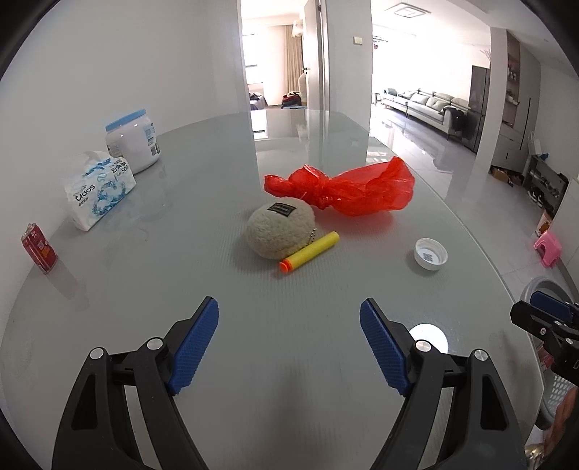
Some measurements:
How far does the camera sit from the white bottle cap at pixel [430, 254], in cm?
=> 21.3
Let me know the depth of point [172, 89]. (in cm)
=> 99.1
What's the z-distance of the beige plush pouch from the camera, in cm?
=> 20.3
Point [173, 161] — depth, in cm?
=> 48.7
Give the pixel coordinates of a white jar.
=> [134, 141]
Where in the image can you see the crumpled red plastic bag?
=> [347, 188]
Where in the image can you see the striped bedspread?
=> Not in view.
